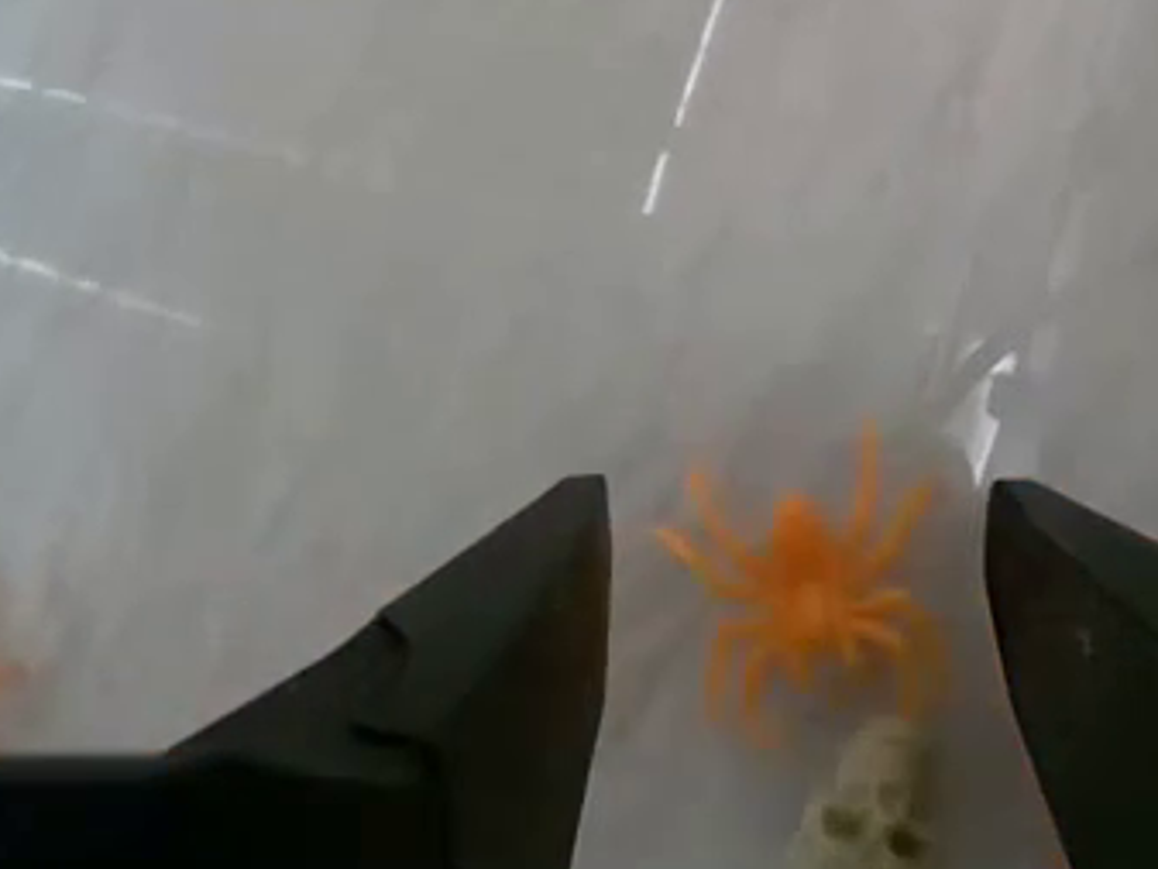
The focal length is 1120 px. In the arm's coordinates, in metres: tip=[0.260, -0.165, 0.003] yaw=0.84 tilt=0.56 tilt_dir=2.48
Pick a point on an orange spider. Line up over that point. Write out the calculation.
Orange spider: at (795, 582)
Spot straight below the gripper: (800, 530)
Gap right in the image ≈ -0.001 m
Gap up in the image ≈ -0.005 m
Image right, in the arm's axes = (cos(yaw), sin(yaw)) = (cos(0.84), sin(0.84)) = (0.667, 0.745)
Image up, in the arm's axes = (-sin(yaw), cos(yaw)) = (-0.745, 0.667)
Move = gap right × image right + gap up × image up = -0.001 × (0.667, 0.745) + (-0.005) × (-0.745, 0.667) = (0.003, -0.004) m
Target = tip + move = (0.260, -0.165) + (0.003, -0.004) = (0.263, -0.169) m
Length of the move = √(0.003² + (-0.004)²) = 0.005 m
Lined up already (within 0.02 m)? 0.005 < 0.02, so yes
